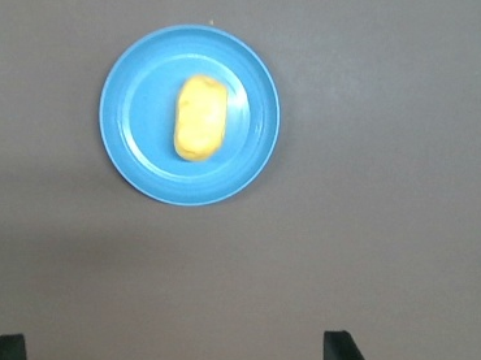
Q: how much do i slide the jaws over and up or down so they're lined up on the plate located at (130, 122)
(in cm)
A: Left by 7.2 cm / up by 5.2 cm.
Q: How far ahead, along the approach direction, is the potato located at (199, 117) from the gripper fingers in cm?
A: ~36.6 cm.
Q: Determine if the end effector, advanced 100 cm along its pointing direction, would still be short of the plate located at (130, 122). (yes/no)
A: No.
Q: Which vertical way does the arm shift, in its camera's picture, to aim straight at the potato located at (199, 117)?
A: Up.
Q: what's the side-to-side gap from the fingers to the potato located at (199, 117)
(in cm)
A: Right by 0.5 cm.
